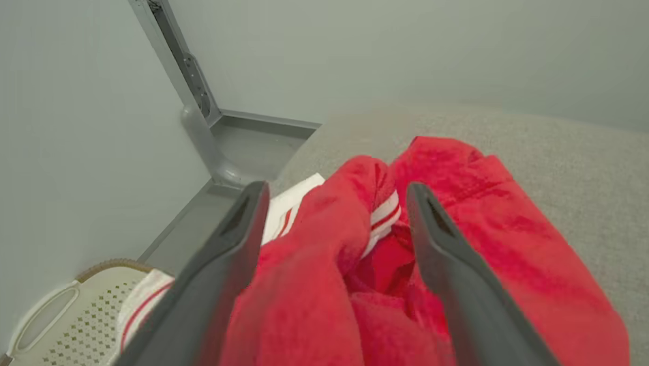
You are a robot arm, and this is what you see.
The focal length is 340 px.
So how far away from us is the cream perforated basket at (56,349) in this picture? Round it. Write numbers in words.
forty-six centimetres
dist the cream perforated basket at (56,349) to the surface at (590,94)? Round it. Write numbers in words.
eighty-nine centimetres
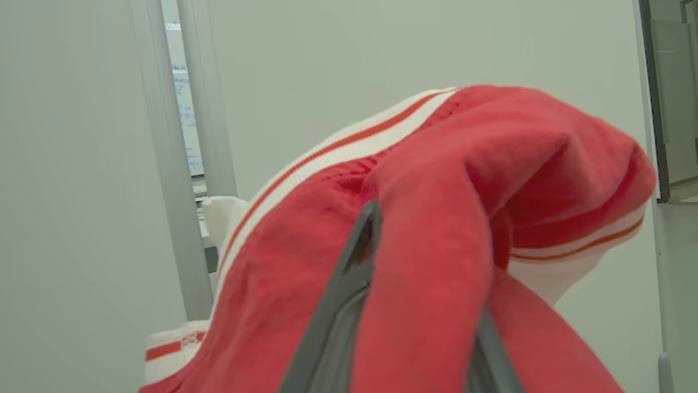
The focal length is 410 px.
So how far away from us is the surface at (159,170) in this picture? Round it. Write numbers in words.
fifty-two centimetres
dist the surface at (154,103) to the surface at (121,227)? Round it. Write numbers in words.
fifteen centimetres
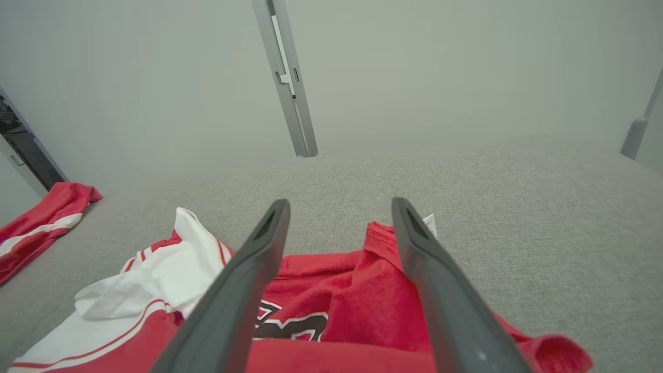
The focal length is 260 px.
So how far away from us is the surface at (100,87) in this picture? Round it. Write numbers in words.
seventy-eight centimetres
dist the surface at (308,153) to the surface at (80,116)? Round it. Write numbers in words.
eighty centimetres
